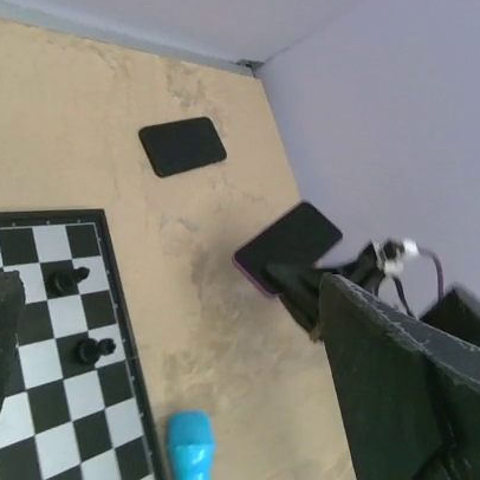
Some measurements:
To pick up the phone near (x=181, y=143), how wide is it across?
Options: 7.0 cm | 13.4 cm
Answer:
7.0 cm
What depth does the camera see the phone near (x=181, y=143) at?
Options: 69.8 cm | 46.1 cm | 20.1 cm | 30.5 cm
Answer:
69.8 cm
